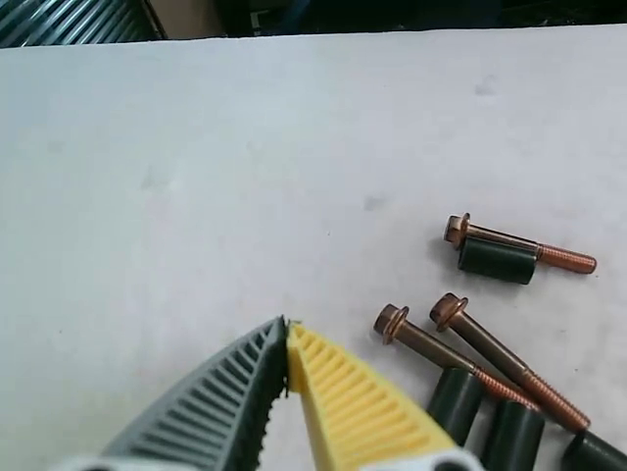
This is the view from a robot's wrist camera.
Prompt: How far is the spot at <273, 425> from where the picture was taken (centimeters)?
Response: about 18.6 cm

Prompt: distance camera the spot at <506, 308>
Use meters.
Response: about 0.214 m

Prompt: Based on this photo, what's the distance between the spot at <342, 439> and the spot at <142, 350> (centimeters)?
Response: about 15.5 cm

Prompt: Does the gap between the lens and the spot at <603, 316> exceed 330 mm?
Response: no

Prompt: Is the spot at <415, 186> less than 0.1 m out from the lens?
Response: no

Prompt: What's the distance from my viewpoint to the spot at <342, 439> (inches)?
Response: about 3.4 in

